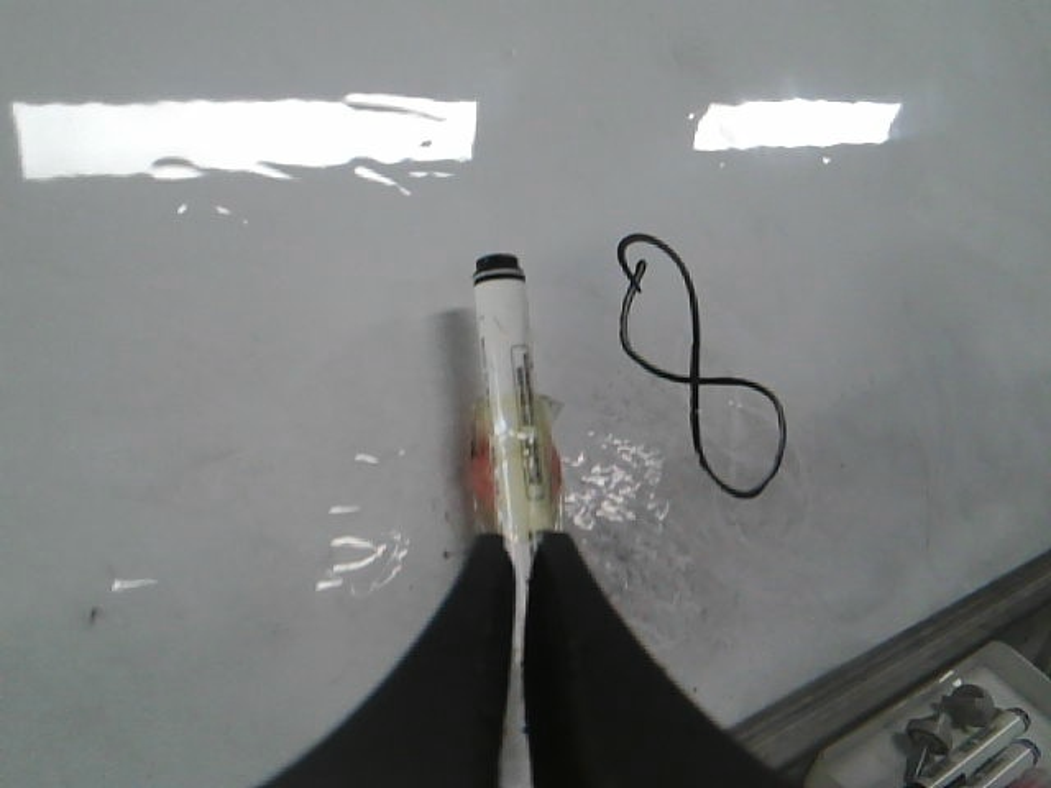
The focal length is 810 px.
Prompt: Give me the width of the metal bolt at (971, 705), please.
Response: Around 1.2 in.

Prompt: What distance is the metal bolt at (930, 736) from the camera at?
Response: Around 19.4 in.

